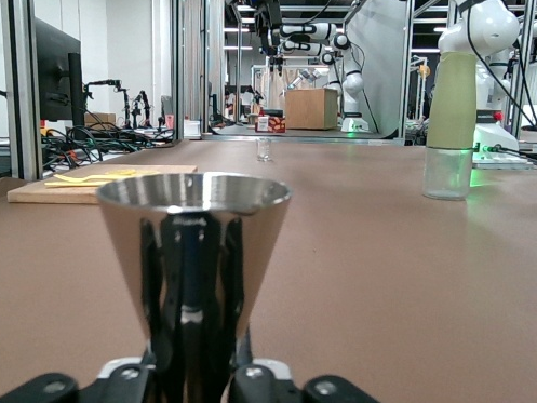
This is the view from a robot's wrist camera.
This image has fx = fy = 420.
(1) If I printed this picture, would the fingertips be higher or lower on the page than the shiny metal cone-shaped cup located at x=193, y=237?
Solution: lower
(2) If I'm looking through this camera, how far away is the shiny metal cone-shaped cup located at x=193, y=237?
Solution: 3.9in
